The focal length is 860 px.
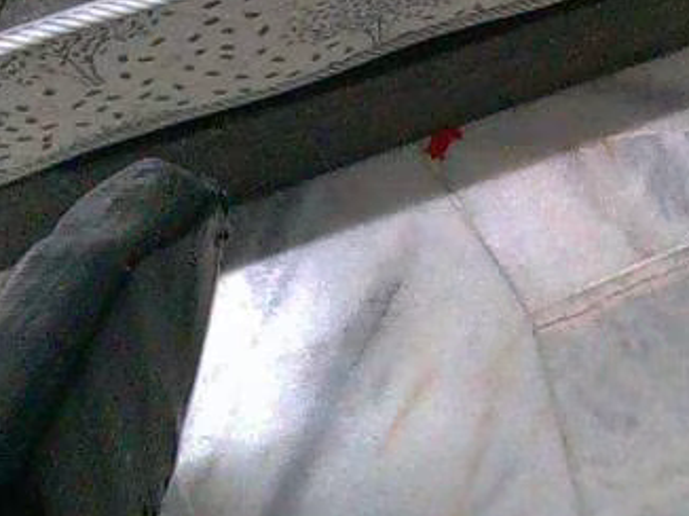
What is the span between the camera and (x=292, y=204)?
0.723 meters

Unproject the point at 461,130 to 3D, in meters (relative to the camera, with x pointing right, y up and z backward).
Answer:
(0.101, 0.110, -0.728)

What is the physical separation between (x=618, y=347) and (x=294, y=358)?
26.4 cm

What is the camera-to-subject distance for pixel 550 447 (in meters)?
0.692

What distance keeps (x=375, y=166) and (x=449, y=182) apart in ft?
0.211

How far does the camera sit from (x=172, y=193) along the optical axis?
0.304 ft

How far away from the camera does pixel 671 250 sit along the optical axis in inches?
27.94

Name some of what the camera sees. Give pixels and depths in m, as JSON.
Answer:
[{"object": "marble floor", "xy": [641, 307], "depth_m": 0.704}]

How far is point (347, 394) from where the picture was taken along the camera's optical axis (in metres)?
0.704

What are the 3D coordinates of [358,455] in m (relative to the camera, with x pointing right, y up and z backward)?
(0.012, -0.154, -0.699)

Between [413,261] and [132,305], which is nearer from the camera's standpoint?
[132,305]

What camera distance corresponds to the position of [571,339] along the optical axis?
27.67 inches

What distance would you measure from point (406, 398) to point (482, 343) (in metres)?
0.075

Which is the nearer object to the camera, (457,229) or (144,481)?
(144,481)

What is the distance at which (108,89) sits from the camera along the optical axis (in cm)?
45.6

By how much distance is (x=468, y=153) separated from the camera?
72.4 centimetres

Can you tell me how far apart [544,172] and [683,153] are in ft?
0.414
